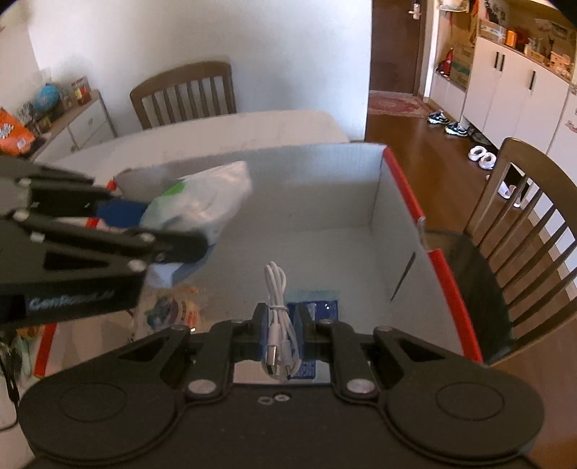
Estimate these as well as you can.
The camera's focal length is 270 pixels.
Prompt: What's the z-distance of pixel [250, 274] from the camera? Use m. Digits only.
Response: 0.280

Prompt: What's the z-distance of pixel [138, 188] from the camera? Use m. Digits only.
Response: 0.249

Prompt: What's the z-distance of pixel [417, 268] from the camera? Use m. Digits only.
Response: 0.181

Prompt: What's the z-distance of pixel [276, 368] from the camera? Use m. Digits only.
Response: 0.121

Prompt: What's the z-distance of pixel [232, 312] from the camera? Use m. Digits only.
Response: 0.253

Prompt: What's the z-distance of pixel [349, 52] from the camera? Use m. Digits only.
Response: 0.920

